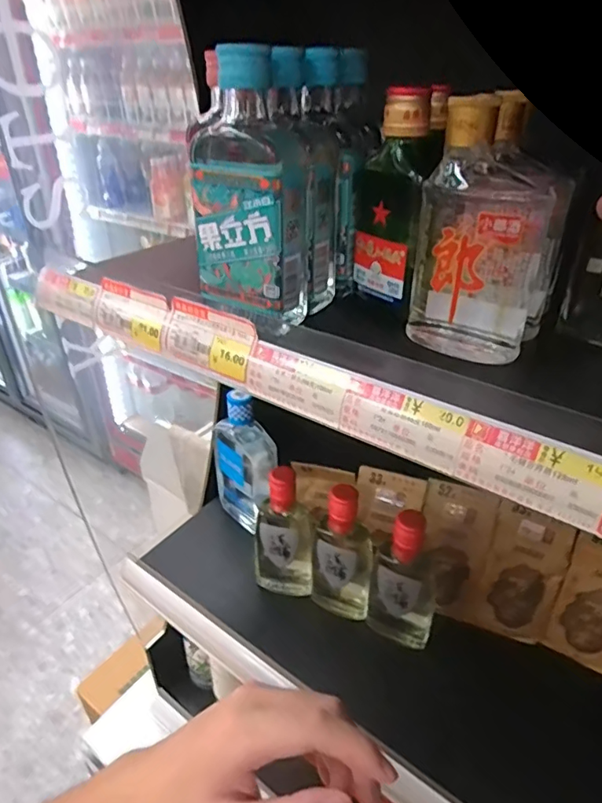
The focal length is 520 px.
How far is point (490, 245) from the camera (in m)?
0.256
